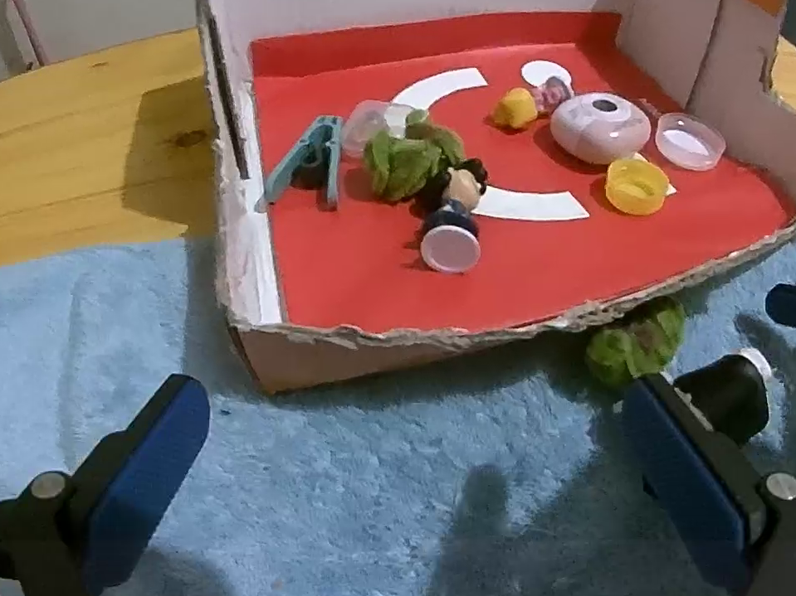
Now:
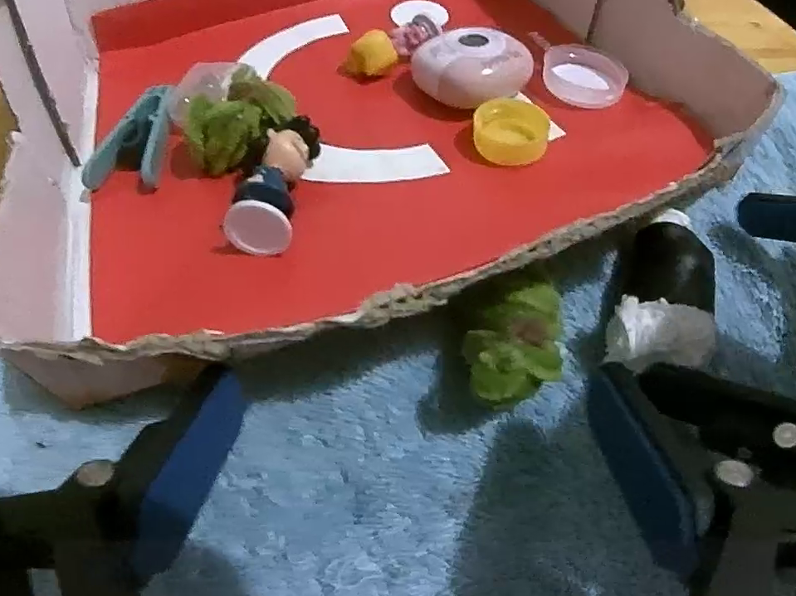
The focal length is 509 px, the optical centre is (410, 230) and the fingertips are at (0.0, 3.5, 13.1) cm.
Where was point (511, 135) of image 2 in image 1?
[636, 189]
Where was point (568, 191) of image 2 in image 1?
[684, 239]
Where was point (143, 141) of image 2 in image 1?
[324, 164]
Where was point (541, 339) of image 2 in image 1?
[650, 351]
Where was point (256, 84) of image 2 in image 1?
[436, 126]
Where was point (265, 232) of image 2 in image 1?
[457, 253]
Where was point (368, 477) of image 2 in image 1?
[529, 449]
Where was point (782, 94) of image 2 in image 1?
out of view
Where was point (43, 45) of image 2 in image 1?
[229, 63]
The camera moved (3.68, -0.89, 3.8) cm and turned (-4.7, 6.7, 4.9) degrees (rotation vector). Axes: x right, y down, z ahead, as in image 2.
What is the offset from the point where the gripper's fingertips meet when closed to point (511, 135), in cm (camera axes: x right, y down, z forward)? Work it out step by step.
Same point in image 1: (636, 189)
Lens distortion: too large to triangulate
Depth by eye ~ 19.3 cm
Right of the camera = (x - centre x) * depth / focal length = (511 - 410) * 19.3 / 509 = 3.8 cm
Down from the camera = (y - centre y) * depth / focal length = (135 - 230) * 19.3 / 509 = -3.6 cm
Offset = (right, down, depth) - fingertips = (3.8, -3.6, 19.3) - (0.0, 3.5, 13.1) = (3.8, -7.1, 6.2) cm
Between the fingers? no
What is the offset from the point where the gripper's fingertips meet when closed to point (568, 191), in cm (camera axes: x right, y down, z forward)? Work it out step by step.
Same point in image 1: (684, 239)
Lens distortion: too large to triangulate
Depth by eye ~ 18.2 cm
Right of the camera ~ 5.9 cm
Down from the camera ~ -1.4 cm
Offset = (right, down, depth) - fingertips = (5.9, -1.4, 18.2) - (0.0, 3.5, 13.1) = (5.9, -4.9, 5.1) cm
Between the fingers? no
